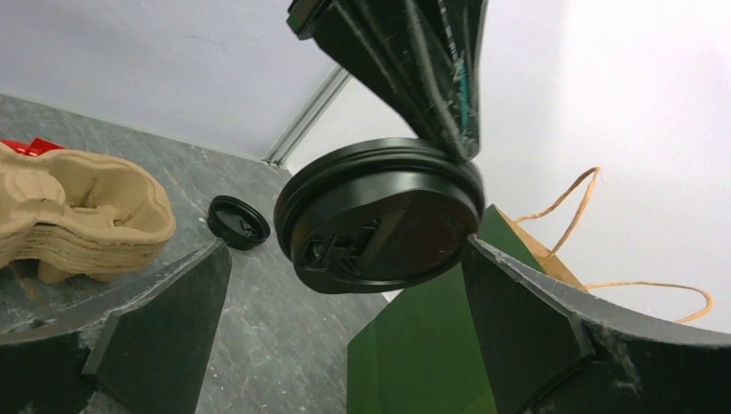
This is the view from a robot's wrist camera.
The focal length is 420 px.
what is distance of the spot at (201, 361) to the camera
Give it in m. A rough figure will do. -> 0.12 metres
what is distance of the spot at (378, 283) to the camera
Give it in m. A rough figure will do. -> 0.19 metres
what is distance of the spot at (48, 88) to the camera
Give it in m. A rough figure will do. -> 0.55 metres
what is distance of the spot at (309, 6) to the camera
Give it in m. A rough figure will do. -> 0.16 metres
